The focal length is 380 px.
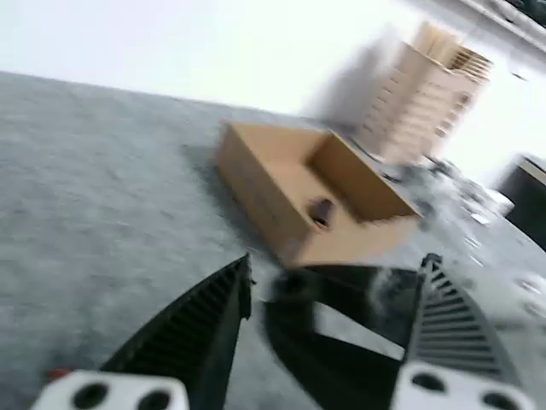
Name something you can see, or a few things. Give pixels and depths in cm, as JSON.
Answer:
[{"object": "wooden rack", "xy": [426, 95], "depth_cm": 53.1}]

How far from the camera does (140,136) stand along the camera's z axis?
37.7 cm

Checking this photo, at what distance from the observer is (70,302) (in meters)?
0.218

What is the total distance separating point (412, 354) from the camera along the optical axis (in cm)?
8.2

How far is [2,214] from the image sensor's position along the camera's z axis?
0.807 feet

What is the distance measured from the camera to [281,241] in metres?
0.312

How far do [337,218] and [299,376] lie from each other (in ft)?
0.946

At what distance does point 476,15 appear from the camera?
655 millimetres

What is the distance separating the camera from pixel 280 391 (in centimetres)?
22.6

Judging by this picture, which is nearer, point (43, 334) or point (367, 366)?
point (367, 366)

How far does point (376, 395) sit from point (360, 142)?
21.01 inches

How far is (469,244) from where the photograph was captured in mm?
474

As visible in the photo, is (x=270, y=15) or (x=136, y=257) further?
(x=270, y=15)

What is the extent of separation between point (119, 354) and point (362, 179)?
37.2 centimetres

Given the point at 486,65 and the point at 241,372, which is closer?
the point at 241,372

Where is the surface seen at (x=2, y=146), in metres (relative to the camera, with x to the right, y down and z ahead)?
(-0.207, -0.044, 0.294)

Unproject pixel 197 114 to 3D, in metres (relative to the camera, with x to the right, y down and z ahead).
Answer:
(-0.091, -0.107, 0.459)

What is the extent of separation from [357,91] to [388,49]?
0.253ft
